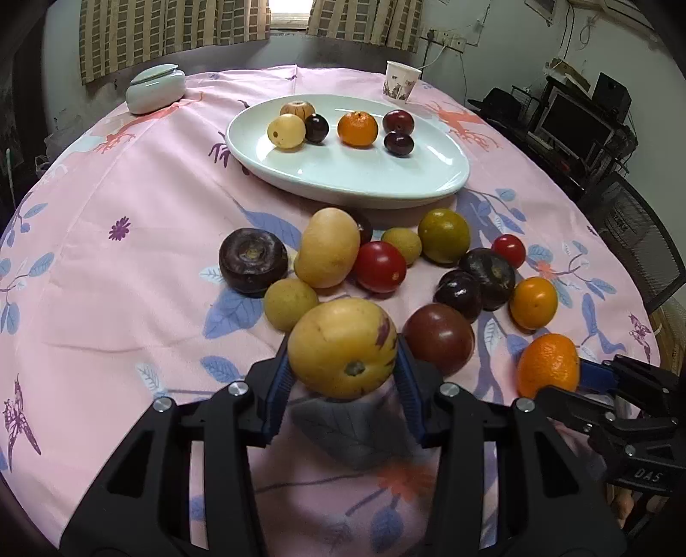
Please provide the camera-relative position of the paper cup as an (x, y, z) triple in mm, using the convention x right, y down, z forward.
(113, -374, 399)
